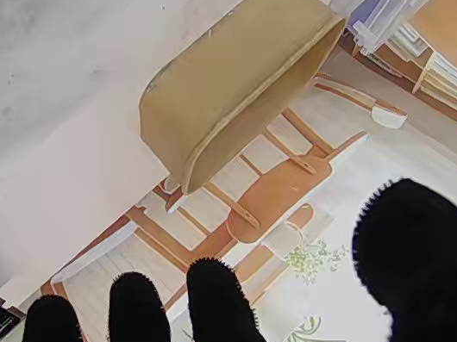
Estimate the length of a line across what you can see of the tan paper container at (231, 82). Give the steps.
Actual size ≈ 15.7 cm
Edges: (154, 152), (321, 2)
Size in pixels = √((321 − 154)² + (152 − 2)²) = 224 px
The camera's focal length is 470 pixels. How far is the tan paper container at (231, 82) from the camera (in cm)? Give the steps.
Distance from the camera = focal length × actual size / size in pixels = 470 × 15.7 / 224 = 32.9 cm
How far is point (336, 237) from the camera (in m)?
0.60
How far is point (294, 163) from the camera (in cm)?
63.5
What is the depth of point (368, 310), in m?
0.56
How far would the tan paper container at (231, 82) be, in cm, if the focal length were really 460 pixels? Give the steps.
Distance from the camera = focal length × actual size / size in pixels = 460 × 15.7 / 224 = 32.2 cm
